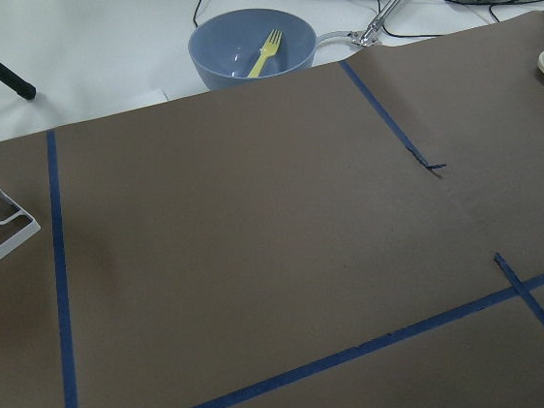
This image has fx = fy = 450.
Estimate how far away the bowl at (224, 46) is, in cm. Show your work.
Real size ≈ 19.3 cm
Edges: (192, 57), (313, 29)
Size in the image = √((313 − 192)² + (57 − 29)²) = 124 px
Distance = focal length × real size ÷ size in the image = 450 × 19.3 ÷ 124 = 70.0 cm
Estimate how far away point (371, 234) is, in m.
0.458
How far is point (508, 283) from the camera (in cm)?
42.2
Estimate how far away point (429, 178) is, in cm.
50.2
